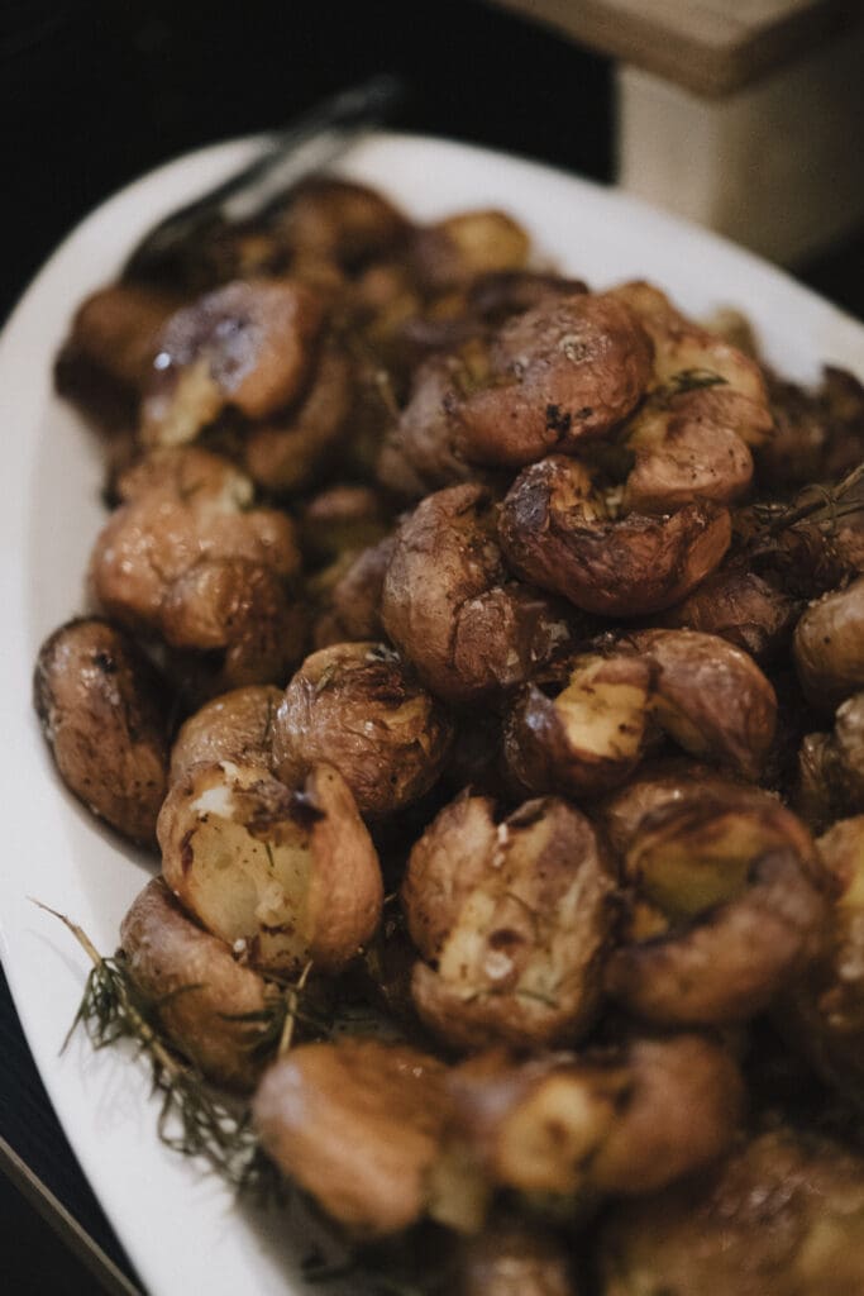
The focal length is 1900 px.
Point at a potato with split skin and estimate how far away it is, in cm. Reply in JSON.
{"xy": [597, 1118], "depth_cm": 31.8}
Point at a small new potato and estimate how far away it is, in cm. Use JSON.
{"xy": [507, 924], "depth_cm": 35.6}
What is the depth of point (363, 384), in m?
0.526
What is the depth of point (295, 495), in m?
0.520
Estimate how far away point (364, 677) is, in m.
0.401
